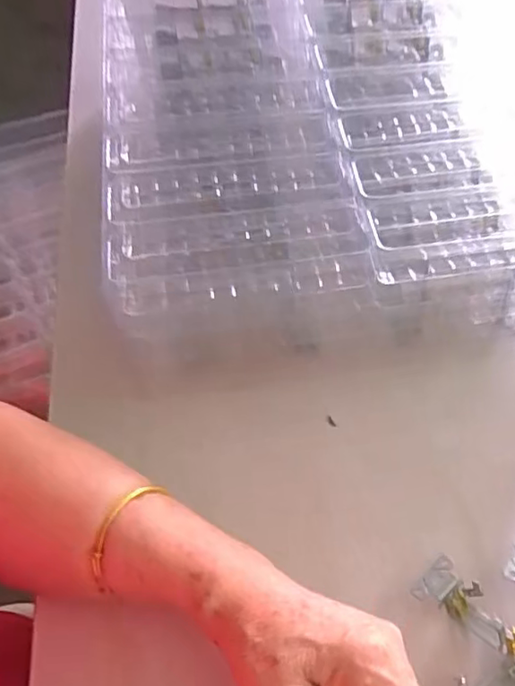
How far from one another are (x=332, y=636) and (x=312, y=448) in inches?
7.15

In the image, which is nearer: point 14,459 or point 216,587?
point 216,587

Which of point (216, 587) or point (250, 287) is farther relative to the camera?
point (250, 287)

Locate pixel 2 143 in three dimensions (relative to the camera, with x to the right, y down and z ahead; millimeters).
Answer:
(-337, -260, 952)

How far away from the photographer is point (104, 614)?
1.134 ft

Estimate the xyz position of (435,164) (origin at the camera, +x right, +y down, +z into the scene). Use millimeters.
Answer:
(146, -139, 480)

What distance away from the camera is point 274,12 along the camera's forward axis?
2.114ft

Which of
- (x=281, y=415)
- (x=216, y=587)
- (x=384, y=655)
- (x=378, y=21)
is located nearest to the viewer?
(x=384, y=655)

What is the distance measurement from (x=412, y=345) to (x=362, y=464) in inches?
4.02

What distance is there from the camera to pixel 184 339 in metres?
0.43

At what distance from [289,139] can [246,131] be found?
36 millimetres

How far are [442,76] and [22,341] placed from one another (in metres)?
0.55

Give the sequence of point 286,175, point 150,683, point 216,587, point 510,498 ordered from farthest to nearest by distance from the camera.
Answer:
1. point 286,175
2. point 510,498
3. point 150,683
4. point 216,587

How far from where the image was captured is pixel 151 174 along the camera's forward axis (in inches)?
19.09

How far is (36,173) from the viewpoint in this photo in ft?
3.08

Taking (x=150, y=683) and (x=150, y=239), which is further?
(x=150, y=239)

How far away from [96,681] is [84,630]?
3.0 cm

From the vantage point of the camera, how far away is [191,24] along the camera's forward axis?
1.991 feet

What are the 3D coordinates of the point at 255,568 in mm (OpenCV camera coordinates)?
(0, 121, 301)

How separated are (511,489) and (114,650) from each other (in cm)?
27.4

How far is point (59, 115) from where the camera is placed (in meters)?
0.96

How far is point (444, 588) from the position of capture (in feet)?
1.05

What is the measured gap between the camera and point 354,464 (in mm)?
412
